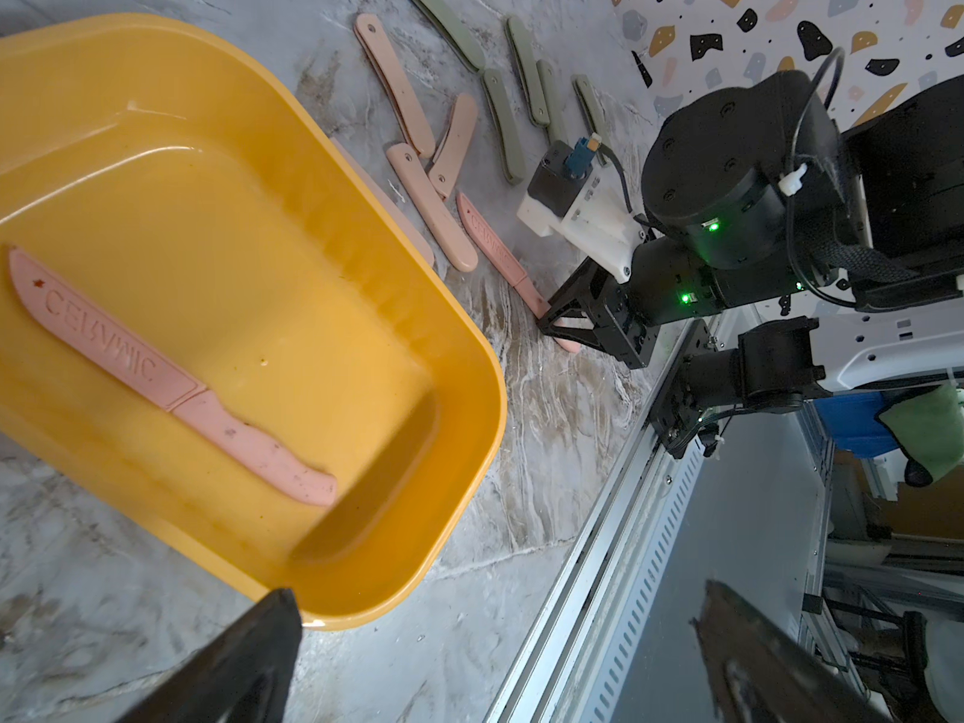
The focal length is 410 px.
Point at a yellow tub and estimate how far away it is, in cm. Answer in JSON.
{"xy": [122, 149], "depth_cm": 19.2}
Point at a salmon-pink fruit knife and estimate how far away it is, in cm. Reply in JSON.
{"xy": [57, 307], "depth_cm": 17.3}
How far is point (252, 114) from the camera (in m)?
0.199
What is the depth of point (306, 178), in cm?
21.6
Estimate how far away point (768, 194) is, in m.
0.181
